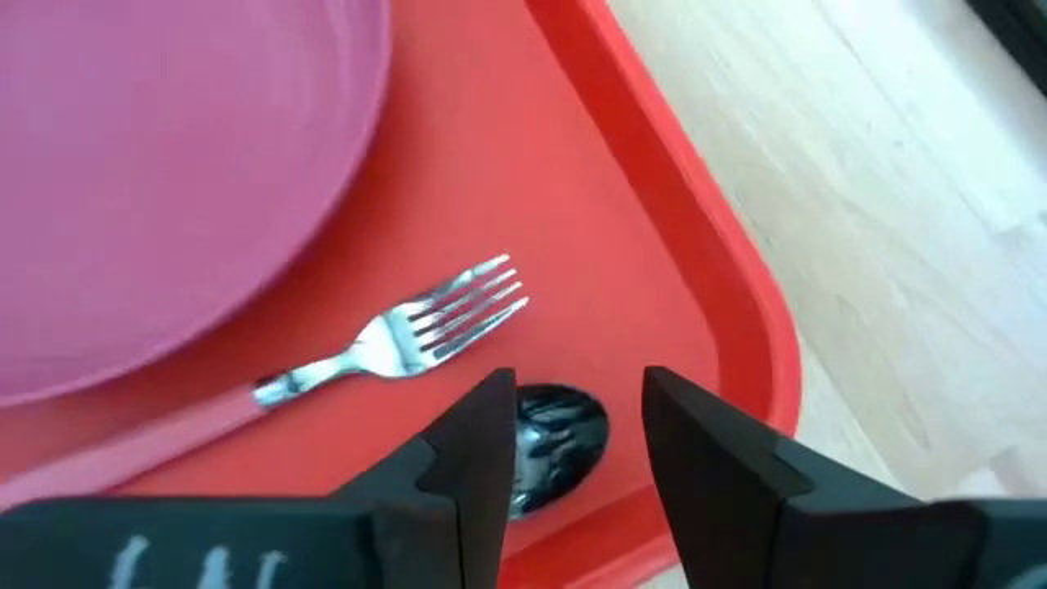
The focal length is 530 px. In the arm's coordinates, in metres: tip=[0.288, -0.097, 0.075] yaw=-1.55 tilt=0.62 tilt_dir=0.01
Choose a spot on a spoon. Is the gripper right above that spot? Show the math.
Spoon: at (561, 418)
Going straight down, the gripper lands at: (557, 402)
Error right in the picture ≈ 0.001 m
Error up in the picture ≈ -0.005 m
Picture right, in the arm's axes = (cos(yaw), sin(yaw)) = (cos(-1.55), sin(-1.55)) = (0.021, -1.000)
Picture up, in the arm's axes = (-sin(yaw), cos(yaw)) = (1.000, 0.021)
Move = error right · picture right + error up · picture up = 0.001 · (0.021, -1.000) + (-0.005) · (1.000, 0.021) = (-0.005, -0.001) m
Target = tip + move = (0.288, -0.097) + (-0.005, -0.001) = (0.283, -0.098) m
Distance to move = √((-0.005)² + (-0.001)²) = 0.005 m
Lined up (within 0.02 m)? 0.005 < 0.02, so yes
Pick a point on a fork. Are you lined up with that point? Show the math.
Fork: at (419, 334)
Going straight down, the gripper lands at: (557, 402)
Error right in the picture ≈ -0.049 m
Error up in the picture ≈ 0.025 m
Picture right, in the arm's axes = (cos(yaw), sin(yaw)) = (cos(-1.55), sin(-1.55)) = (0.021, -1.000)
Picture up, in the arm's axes = (-sin(yaw), cos(yaw)) = (1.000, 0.021)
Move = error right · picture right + error up · picture up = -0.049 · (0.021, -1.000) + 0.025 · (1.000, 0.021) = (0.024, 0.050) m
Target = tip + move = (0.288, -0.097) + (0.024, 0.050) = (0.312, -0.047) m
Distance to move = √(0.024² + 0.050²) = 0.055 m
Lined up (within 0.02 m)? 0.055 ≥ 0.02, so no
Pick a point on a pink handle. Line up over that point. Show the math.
Pink handle: at (85, 473)
Going straight down, the gripper lands at: (557, 402)
Error right in the picture ≈ -0.163 m
Error up in the picture ≈ -0.025 m
Picture right, in the arm's axes = (cos(yaw), sin(yaw)) = (cos(-1.55), sin(-1.55)) = (0.021, -1.000)
Picture up, in the arm's axes = (-sin(yaw), cos(yaw)) = (1.000, 0.021)
Move = error right · picture right + error up · picture up = -0.163 · (0.021, -1.000) + (-0.025) · (1.000, 0.021) = (-0.028, 0.162) m
Target = tip + move = (0.288, -0.097) + (-0.028, 0.162) = (0.260, 0.065) m
Distance to move = √((-0.028)² + 0.162²) = 0.164 m
Already lined up (within 0.02 m)? 0.164 ≥ 0.02, so no
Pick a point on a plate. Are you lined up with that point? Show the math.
Plate: at (190, 107)
Going straight down, the gripper lands at: (557, 402)
Error right in the picture ≈ -0.149 m
Error up in the picture ≈ 0.118 m
Picture right, in the arm's axes = (cos(yaw), sin(yaw)) = (cos(-1.55), sin(-1.55)) = (0.021, -1.000)
Picture up, in the arm's axes = (-sin(yaw), cos(yaw)) = (1.000, 0.021)
Move = error right · picture right + error up · picture up = -0.149 · (0.021, -1.000) + 0.118 · (1.000, 0.021) = (0.115, 0.151) m
Target = tip + move = (0.288, -0.097) + (0.115, 0.151) = (0.403, 0.054) m
Distance to move = √(0.115² + 0.151²) = 0.190 m
Lined up (within 0.02 m)? 0.190 ≥ 0.02, so no
